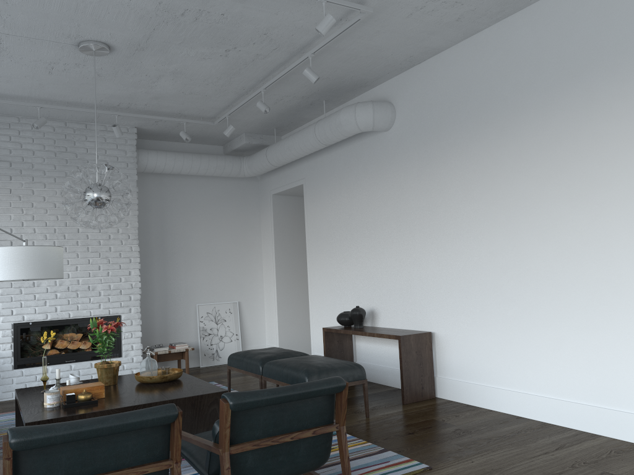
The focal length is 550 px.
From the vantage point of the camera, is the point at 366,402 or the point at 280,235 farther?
the point at 280,235

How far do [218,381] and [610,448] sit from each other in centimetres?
431

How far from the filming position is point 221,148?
826 centimetres

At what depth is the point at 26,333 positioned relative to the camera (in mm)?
6216

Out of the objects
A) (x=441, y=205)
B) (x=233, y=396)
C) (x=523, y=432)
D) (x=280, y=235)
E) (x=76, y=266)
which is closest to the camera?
(x=233, y=396)

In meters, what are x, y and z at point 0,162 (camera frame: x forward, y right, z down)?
(6.21, -3.58, -0.85)

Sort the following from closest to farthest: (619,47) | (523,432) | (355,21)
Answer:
(619,47) → (523,432) → (355,21)

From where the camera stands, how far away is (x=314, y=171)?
7.10 m

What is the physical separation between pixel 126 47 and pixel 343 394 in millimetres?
3564

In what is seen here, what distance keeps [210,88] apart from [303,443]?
4.17m

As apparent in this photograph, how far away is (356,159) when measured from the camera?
248 inches

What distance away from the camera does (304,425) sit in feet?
8.79

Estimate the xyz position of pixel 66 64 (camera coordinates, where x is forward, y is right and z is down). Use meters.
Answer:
(4.97, -2.27, -1.57)

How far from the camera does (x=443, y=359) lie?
5.13m

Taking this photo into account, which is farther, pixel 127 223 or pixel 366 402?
pixel 127 223

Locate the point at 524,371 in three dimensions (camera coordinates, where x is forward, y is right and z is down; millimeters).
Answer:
(4352, 1647, 1063)

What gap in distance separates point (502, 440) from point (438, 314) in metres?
1.55

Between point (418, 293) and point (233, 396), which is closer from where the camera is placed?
point (233, 396)

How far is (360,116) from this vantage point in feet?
18.5

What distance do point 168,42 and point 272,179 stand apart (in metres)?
3.67

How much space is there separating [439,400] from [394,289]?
121 centimetres

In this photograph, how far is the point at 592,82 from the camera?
385 centimetres

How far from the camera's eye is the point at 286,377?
181 inches
